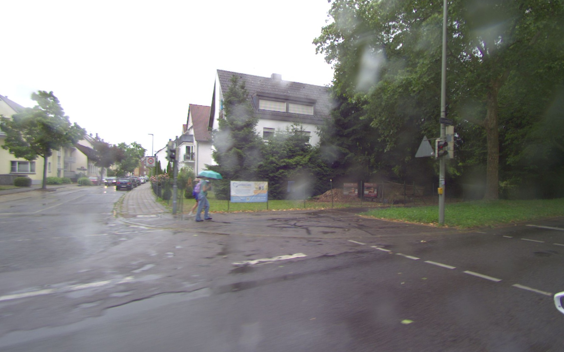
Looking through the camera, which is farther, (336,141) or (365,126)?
(365,126)

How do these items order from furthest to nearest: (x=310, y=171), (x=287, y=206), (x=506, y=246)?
(x=310, y=171) → (x=287, y=206) → (x=506, y=246)

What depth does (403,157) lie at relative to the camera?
32.5 meters

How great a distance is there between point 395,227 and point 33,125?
33395 mm

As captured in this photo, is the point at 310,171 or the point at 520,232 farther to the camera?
the point at 310,171

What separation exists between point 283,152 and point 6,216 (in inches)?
650

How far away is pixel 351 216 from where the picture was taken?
11.5 m

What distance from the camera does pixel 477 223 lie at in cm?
961

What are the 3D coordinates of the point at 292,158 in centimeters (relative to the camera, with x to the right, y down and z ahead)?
(84, -136, 2336)

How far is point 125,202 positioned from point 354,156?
16.8 metres

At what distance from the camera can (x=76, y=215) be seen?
37.4ft

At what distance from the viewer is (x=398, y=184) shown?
78.1 ft

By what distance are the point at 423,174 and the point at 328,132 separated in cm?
1115

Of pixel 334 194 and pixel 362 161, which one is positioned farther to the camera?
pixel 362 161

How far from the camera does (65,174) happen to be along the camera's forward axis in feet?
182

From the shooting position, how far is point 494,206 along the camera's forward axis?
1259 centimetres

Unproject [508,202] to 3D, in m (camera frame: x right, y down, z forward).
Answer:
(11.73, 1.32, 15.14)

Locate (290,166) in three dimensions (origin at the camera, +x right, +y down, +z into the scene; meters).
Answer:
(0.70, -0.72, 23.47)

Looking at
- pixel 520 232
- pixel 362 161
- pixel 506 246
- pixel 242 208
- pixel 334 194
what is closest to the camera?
pixel 506 246

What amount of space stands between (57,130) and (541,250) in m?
36.6

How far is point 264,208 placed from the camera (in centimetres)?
1445

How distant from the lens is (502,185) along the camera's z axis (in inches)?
1164

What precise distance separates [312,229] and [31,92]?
117 feet
